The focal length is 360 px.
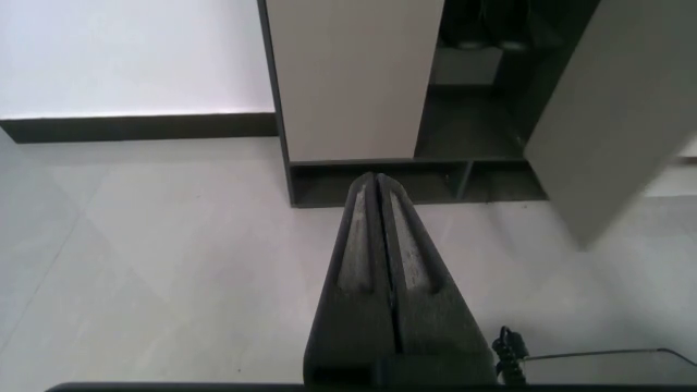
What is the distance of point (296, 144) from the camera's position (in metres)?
0.507

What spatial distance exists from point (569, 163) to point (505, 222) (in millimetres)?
167

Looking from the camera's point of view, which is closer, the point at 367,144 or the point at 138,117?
the point at 367,144

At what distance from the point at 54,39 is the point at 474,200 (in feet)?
2.504

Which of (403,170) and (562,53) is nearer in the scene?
(562,53)

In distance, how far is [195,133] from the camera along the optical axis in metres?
0.727

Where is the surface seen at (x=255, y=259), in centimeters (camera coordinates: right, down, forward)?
(-14.2, 9.1, 55.0)

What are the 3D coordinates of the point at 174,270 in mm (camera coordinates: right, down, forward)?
(-258, 104, 532)

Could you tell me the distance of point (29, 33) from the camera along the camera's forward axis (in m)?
0.579

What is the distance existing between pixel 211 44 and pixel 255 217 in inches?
11.96

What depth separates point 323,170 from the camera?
0.650 meters

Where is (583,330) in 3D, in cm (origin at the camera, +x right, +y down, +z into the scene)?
(32.3, 17.8, 48.6)

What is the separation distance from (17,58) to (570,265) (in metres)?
0.976

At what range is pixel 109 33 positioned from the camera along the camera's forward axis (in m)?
0.584

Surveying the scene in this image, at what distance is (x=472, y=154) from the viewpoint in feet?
1.831

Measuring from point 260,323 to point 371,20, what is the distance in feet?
1.315

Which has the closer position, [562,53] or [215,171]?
[562,53]

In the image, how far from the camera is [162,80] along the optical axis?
649 mm

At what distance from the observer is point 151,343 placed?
0.458 meters

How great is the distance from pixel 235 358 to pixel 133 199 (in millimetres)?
358

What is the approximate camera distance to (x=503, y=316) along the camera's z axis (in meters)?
0.498
